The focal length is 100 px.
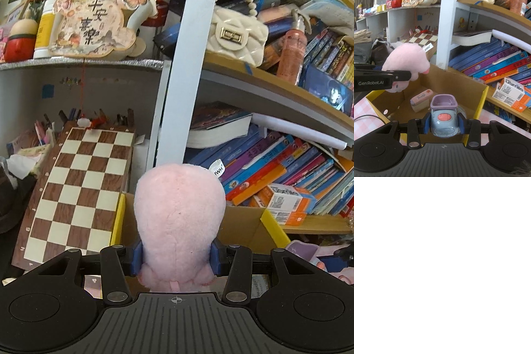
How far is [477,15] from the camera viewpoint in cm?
39.6

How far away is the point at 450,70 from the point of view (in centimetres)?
43.4

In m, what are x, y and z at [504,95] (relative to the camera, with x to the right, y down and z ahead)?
(0.216, 0.025, 0.304)

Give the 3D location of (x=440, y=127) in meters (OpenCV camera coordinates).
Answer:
(-0.003, 0.043, 0.106)

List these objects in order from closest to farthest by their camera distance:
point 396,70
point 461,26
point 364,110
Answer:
point 396,70, point 364,110, point 461,26

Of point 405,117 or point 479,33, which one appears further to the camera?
point 405,117

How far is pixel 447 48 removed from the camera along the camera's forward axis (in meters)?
0.297

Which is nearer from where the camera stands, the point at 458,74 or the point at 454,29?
the point at 458,74

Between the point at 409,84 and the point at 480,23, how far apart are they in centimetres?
45.3

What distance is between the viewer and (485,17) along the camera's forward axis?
1.259 feet

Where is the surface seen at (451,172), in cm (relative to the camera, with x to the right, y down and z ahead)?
(0.4, 3.9, 3.5)

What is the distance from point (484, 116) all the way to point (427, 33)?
1.329 feet

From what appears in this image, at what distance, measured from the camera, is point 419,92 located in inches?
14.83

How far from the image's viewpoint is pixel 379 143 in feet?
0.160

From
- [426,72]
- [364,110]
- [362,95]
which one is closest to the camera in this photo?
[426,72]

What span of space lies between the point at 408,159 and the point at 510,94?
351 mm

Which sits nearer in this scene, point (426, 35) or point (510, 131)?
point (510, 131)

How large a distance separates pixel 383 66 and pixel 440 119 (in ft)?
0.488

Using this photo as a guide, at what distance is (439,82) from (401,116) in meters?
0.167

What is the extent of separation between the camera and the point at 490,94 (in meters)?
0.346

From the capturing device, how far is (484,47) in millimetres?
319

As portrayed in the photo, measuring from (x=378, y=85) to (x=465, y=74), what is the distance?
0.362 m

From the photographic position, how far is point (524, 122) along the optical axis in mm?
379
